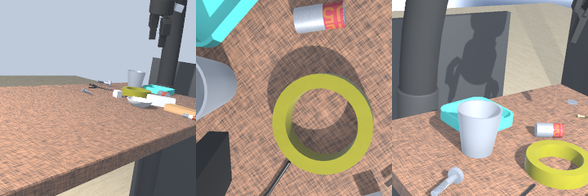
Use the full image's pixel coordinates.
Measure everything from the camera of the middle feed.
Range to the battery at (x=319, y=17)?
Answer: about 0.273 m
Compute the depth of pixel (x=224, y=34) in camera coordinates.
Answer: about 0.324 m
Let me know the depth of pixel (x=280, y=162).
Answer: about 0.333 m
camera to pixel (x=250, y=130) distance pls
Answer: about 0.339 m
What's the depth to pixel (x=276, y=50)?
Answer: about 0.317 m
Estimate the camera's range to pixel (x=289, y=48).
Answer: about 0.312 m
Does pixel (x=241, y=53) sit beyond the 0.15 m mark from the camera?
Answer: yes
How much distance separates the camera from pixel (x=329, y=181)?
Answer: about 0.318 m
